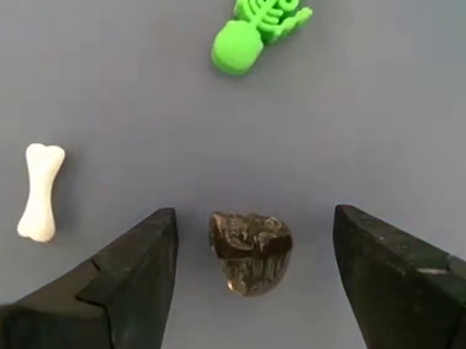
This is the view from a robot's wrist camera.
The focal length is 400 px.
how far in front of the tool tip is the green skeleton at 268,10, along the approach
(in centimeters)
0.7
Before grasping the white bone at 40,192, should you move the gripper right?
No
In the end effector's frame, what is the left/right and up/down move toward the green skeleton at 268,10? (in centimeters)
right by 0.2, up by 5.7
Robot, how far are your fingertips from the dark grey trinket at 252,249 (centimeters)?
1.1
